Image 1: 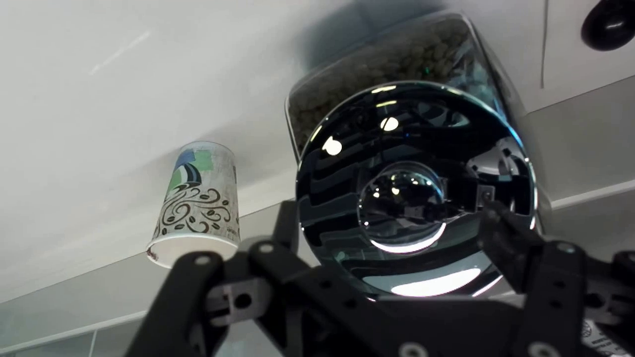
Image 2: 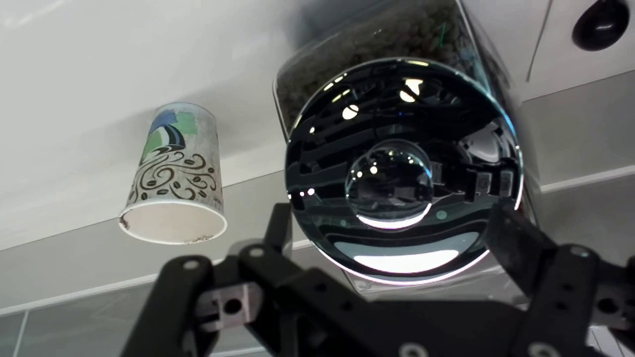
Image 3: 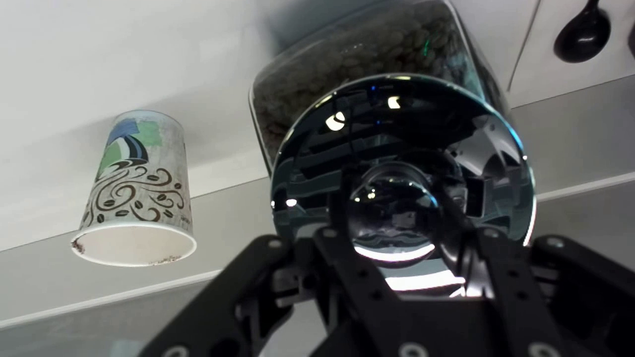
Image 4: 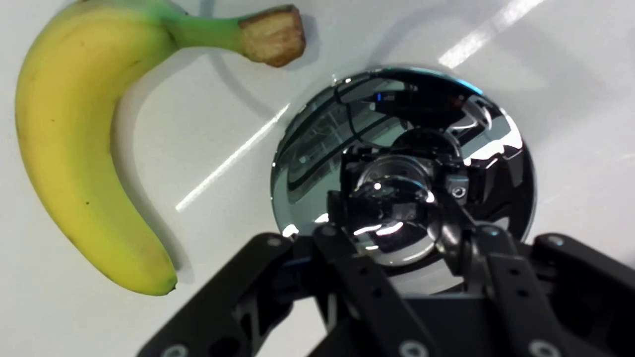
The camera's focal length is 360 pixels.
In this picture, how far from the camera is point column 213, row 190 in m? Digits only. 0.216
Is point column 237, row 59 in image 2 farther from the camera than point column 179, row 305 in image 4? Yes
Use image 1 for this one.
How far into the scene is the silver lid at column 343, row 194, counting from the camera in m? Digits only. 0.205
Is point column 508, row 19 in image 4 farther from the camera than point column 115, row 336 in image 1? No
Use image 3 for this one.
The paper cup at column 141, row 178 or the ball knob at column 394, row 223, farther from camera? paper cup
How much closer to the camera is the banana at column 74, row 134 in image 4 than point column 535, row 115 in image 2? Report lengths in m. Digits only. 0.211
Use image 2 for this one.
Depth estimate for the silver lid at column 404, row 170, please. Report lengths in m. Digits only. 0.182
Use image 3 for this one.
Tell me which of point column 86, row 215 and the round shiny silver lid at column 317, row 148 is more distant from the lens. point column 86, row 215
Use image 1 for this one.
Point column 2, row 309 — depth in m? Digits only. 0.766
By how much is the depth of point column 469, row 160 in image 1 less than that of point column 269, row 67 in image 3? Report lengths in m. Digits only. 0.050
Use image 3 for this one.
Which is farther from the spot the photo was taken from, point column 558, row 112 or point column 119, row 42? point column 558, row 112
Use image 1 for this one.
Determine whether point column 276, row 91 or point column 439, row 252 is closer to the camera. point column 439, row 252
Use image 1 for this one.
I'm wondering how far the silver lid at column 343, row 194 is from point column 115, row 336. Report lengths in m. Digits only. 0.544
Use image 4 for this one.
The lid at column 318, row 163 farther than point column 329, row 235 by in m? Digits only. 0.062
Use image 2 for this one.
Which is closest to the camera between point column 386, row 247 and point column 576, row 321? point column 576, row 321
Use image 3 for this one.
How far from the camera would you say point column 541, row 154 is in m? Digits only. 0.366
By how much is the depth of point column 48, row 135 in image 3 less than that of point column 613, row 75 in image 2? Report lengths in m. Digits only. 0.055
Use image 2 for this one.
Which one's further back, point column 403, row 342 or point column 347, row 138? point column 347, row 138
